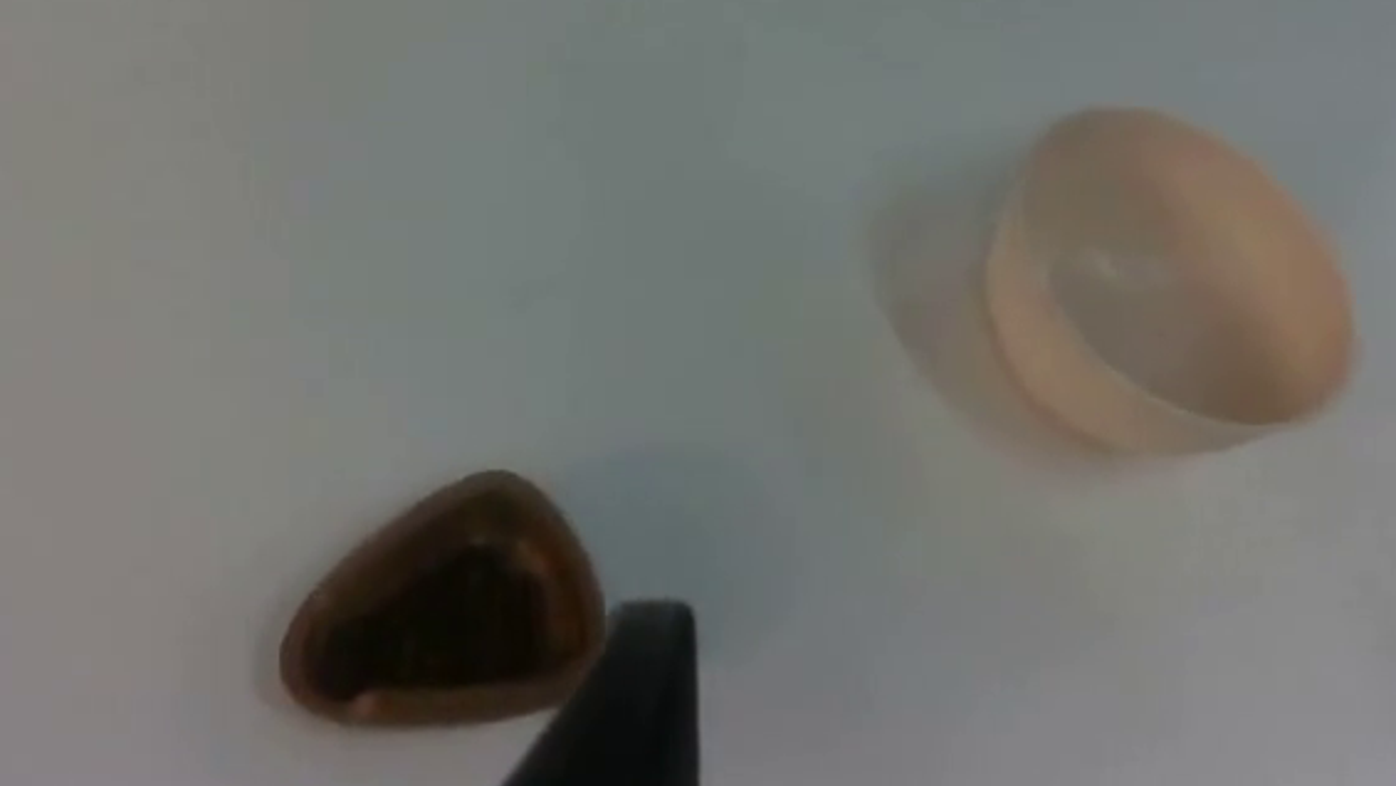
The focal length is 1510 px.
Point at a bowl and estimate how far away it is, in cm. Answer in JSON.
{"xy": [1164, 295], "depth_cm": 64.3}
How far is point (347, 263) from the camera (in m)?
0.526
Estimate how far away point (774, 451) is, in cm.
54.4
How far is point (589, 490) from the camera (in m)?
0.509
